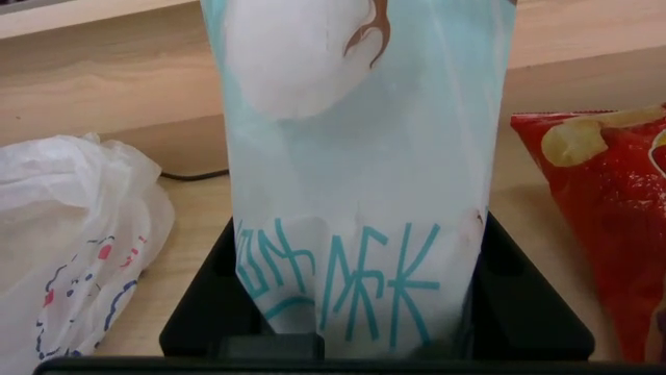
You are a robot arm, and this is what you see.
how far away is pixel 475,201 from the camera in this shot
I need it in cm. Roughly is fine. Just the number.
7
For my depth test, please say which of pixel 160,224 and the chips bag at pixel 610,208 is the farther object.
pixel 160,224
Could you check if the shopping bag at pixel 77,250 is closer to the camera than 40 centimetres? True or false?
true
